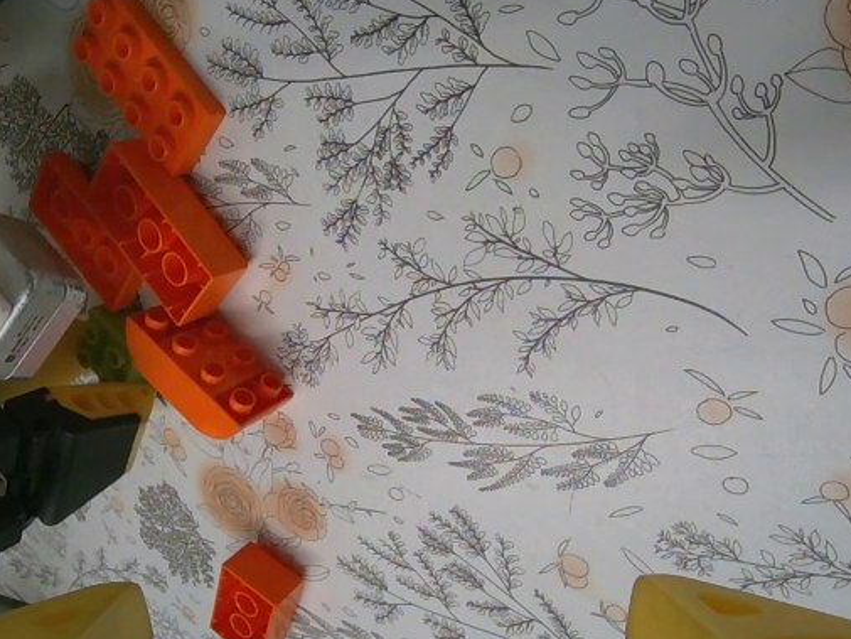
- Give me the depth of the orange lego brick near (127, 51). Round it. Write numbers in words.
- nine inches
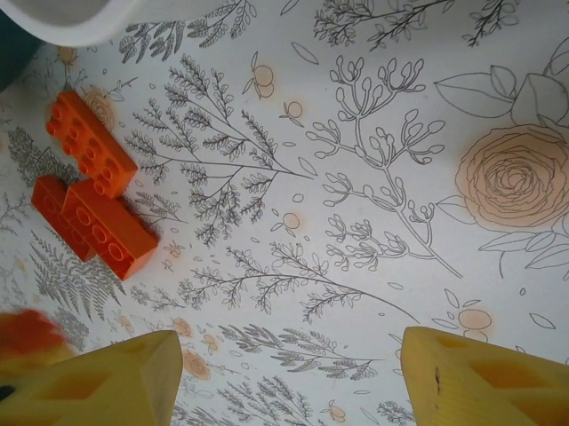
- Give me the depth of the orange lego brick near (85, 139). Round it. Write numbers in words.
- eight inches
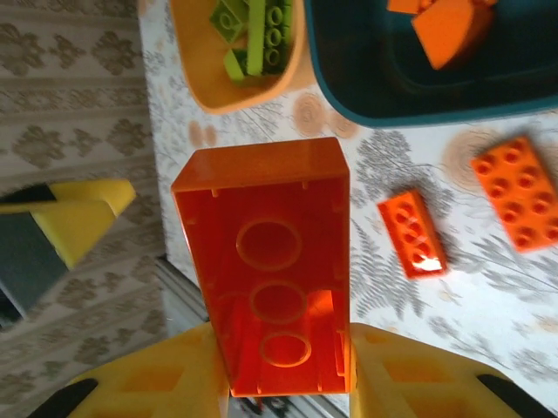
- Give me the depth of the orange lego brick near (262, 208). Round it. Write numbers in words.
- three inches
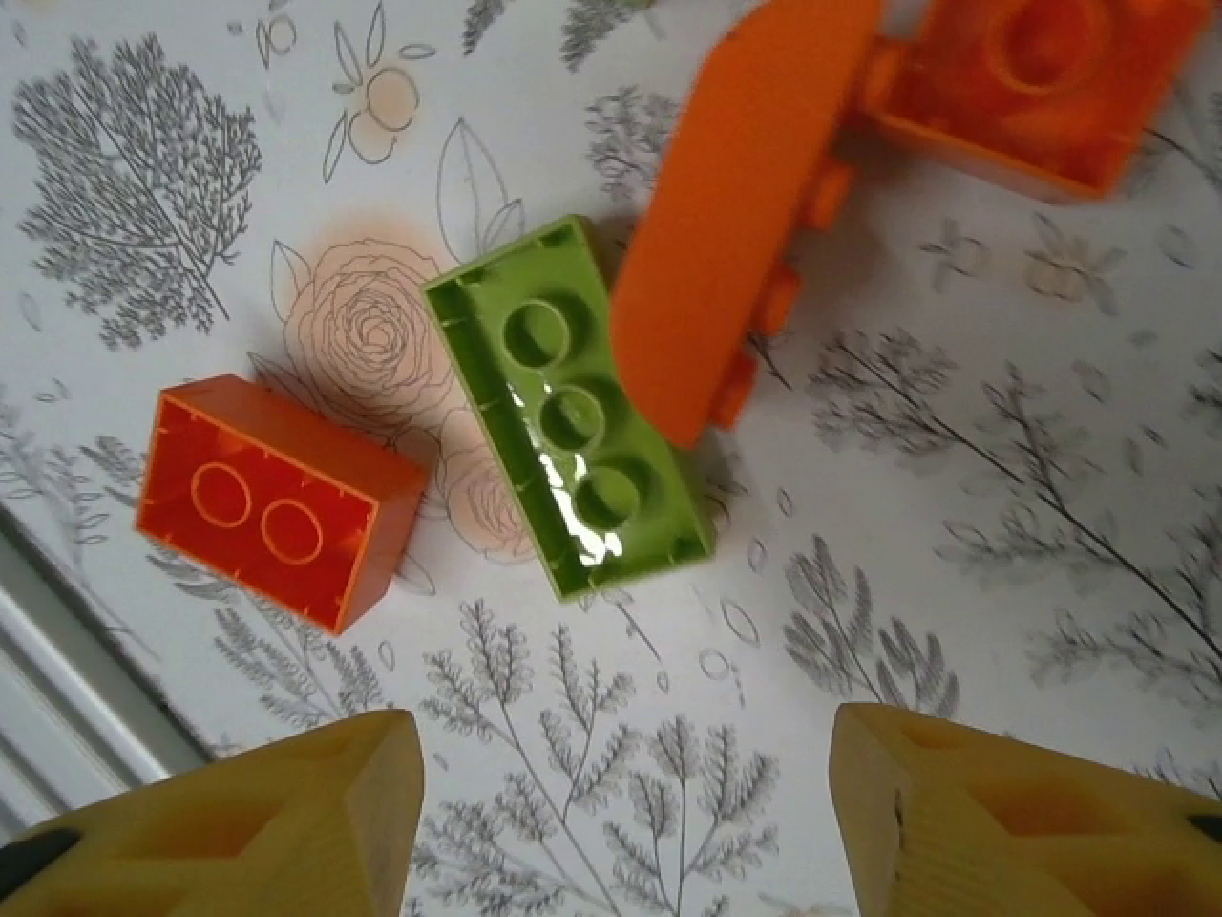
- Give me the depth of the orange lego brick near (264, 491). Round it. Write numbers in words.
- six inches
